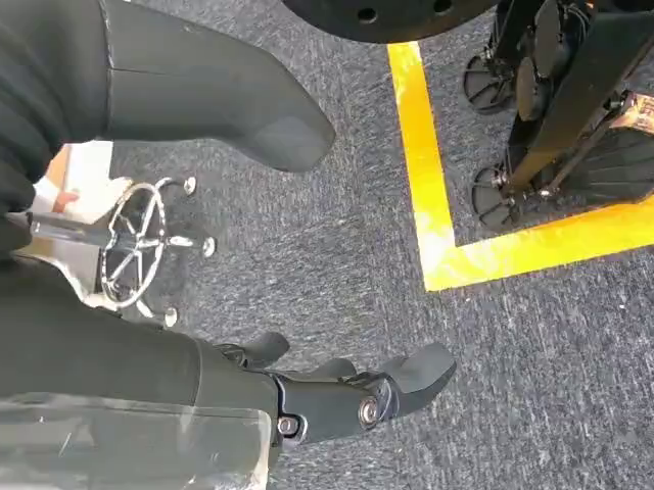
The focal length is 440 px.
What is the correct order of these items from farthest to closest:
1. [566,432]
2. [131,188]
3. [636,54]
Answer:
1. [131,188]
2. [566,432]
3. [636,54]

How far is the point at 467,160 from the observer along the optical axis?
0.667 meters

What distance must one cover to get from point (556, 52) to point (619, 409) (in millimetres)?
407

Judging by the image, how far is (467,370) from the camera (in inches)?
23.76

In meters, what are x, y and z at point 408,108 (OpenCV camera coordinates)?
(0.139, -0.232, 0.752)

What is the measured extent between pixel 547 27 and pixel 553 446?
1.525ft

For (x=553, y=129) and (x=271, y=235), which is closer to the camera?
(x=553, y=129)

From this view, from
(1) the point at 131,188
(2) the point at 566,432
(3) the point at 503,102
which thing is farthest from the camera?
(1) the point at 131,188

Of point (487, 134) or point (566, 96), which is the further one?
point (487, 134)

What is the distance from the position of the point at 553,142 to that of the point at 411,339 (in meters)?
0.356

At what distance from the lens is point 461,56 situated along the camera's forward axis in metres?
0.709

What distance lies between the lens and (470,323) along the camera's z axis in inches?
24.16

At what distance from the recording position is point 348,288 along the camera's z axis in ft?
2.466

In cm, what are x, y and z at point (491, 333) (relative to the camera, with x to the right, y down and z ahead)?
(22.3, 12.0, 59.4)

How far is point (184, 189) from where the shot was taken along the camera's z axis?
110.0 cm

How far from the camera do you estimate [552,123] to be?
387mm

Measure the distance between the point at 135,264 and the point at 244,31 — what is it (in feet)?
2.081

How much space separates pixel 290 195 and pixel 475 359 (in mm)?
469

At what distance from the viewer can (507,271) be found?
59.7cm

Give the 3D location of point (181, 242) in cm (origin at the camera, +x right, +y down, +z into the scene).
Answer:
(-33.1, -0.6, 101.4)

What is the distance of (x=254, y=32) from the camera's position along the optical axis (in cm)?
105.8

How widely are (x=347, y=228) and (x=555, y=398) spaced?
40.8 cm

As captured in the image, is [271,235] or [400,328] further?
[271,235]
